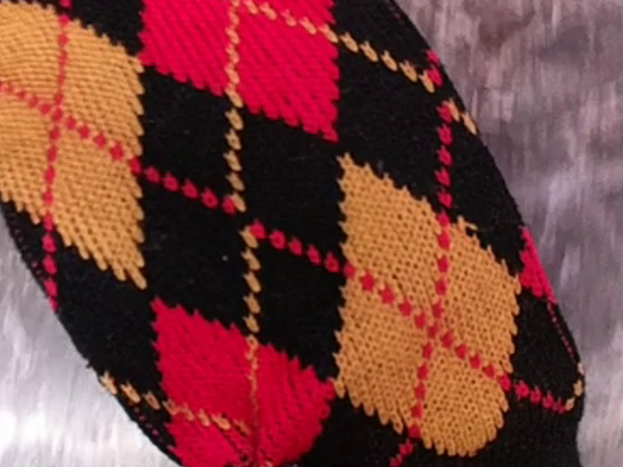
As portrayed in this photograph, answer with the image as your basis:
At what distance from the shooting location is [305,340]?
92 millimetres

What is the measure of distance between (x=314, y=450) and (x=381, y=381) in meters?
0.016

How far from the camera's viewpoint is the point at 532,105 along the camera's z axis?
99 millimetres

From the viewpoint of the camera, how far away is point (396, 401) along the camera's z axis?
0.093 m

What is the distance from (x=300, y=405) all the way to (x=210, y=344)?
1.8 centimetres

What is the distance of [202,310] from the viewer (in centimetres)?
9.0

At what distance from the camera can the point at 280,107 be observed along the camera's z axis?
0.090 m

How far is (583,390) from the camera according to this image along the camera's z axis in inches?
3.84

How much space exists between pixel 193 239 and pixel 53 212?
24 millimetres

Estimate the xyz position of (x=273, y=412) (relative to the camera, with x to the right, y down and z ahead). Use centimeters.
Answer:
(-0.6, 2.9, 9.2)

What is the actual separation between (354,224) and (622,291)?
58mm

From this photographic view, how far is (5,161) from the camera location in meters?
0.087

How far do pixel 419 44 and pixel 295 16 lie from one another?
2.1 centimetres

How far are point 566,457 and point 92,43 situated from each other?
0.113 metres

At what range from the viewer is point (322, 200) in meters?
0.091

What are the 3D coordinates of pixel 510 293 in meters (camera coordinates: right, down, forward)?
(0.034, 0.010, 0.094)

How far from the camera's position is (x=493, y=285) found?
0.306 ft

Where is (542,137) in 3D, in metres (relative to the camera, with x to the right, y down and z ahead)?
(0.042, -0.017, 0.100)
